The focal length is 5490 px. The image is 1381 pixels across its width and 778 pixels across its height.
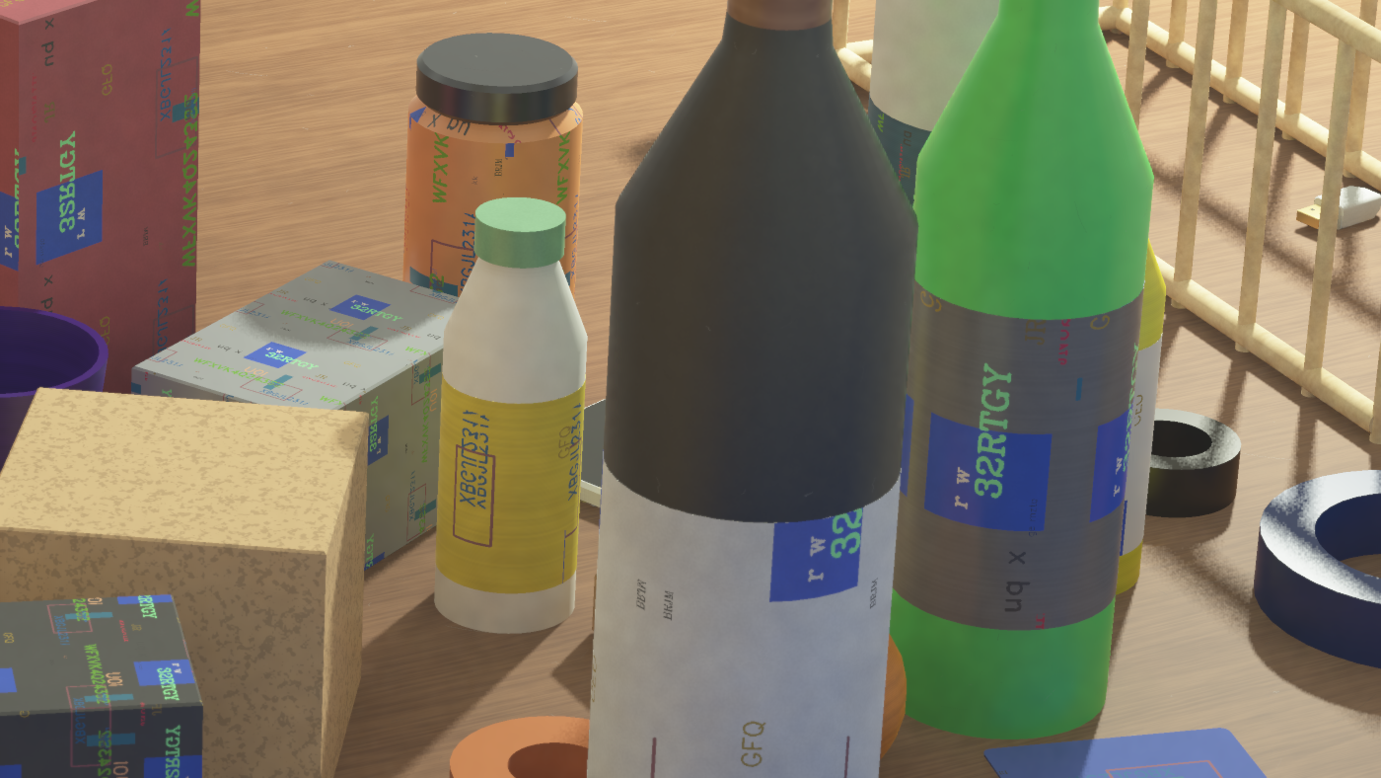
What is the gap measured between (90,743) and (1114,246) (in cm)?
37.2

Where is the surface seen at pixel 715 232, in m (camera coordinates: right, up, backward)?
(0.007, 0.044, -1.552)

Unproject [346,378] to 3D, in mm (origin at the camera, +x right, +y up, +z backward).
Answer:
(-117, 4, -1868)

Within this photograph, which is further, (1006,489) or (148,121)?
(148,121)

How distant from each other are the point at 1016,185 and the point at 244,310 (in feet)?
1.06

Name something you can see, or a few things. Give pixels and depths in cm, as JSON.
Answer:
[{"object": "plug", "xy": [1349, 209], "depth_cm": 221.9}]

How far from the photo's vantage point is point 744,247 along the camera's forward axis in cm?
155.0

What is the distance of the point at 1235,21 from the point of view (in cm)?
233.2

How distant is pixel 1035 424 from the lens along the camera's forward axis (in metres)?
1.75

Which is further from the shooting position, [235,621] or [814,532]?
[235,621]

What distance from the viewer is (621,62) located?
2354 mm

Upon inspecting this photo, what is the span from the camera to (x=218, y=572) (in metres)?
1.69

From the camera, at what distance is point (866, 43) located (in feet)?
7.73

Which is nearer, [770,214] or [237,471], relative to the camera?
[770,214]

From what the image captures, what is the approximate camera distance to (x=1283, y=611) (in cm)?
188.3

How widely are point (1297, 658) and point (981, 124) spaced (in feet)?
0.81

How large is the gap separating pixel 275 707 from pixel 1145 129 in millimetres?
721

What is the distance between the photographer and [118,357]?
1920 millimetres
